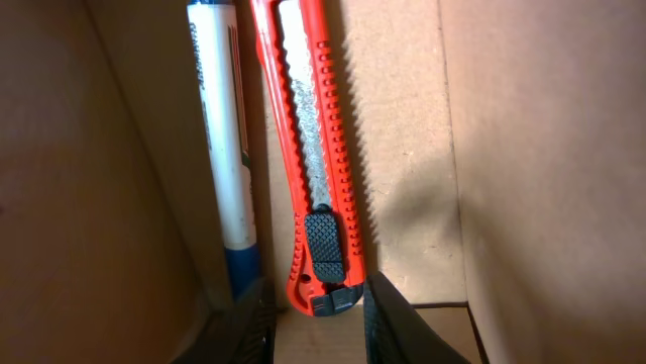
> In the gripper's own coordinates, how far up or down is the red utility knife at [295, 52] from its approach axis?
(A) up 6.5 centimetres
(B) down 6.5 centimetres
(A)
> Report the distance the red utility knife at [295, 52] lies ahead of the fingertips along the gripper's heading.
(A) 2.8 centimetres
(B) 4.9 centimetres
(B)
